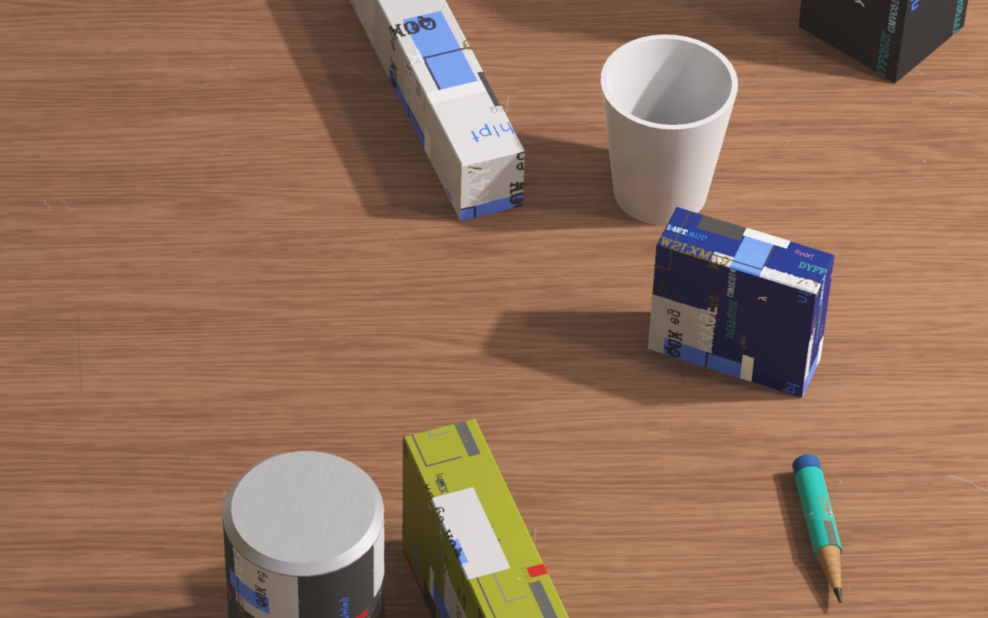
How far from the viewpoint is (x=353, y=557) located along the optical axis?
1.559 m

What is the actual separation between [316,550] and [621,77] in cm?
39.4

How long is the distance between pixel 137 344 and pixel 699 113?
1.078 feet

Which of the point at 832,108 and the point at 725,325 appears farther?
the point at 832,108

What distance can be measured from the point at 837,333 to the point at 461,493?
284 millimetres

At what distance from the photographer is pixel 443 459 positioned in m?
1.627

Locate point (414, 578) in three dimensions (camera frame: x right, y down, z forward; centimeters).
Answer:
(-3.9, 13.2, 168.7)

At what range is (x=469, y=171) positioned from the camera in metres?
1.829

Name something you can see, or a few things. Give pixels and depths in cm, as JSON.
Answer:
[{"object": "marker", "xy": [819, 518], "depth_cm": 170.2}]

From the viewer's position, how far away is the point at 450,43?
74.32 inches

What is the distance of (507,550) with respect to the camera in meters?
1.591

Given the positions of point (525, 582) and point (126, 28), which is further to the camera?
point (126, 28)

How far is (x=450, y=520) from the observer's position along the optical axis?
5.256ft

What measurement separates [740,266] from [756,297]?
19 mm

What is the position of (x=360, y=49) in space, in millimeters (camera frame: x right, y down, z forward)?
(-76, -147, 1946)

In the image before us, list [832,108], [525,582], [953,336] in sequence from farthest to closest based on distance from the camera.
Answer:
[832,108], [953,336], [525,582]

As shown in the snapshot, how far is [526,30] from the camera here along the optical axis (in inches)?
77.16

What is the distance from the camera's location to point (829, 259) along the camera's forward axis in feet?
5.681
